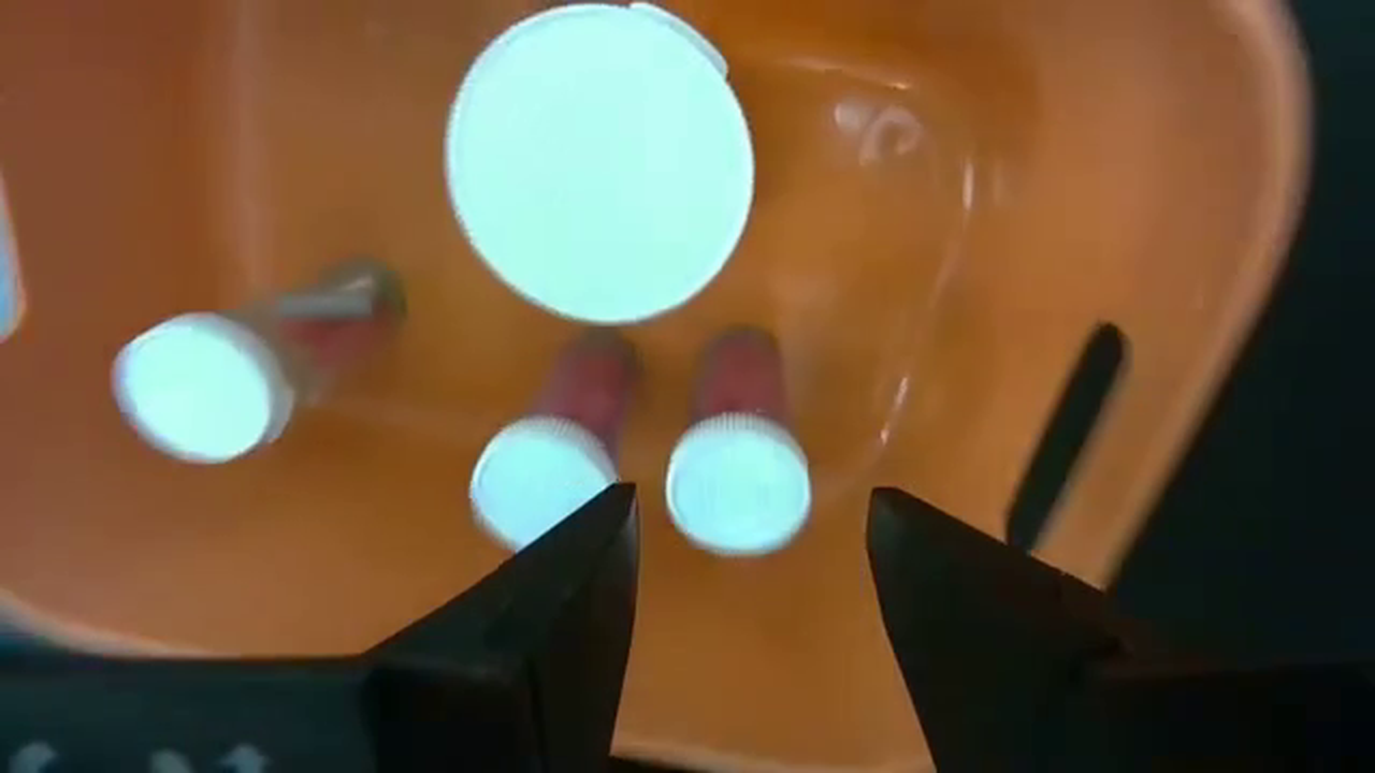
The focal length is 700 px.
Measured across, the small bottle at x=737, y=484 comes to 23 millimetres.
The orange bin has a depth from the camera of 148 millimetres.
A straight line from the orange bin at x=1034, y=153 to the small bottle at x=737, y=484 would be 95 millimetres long.
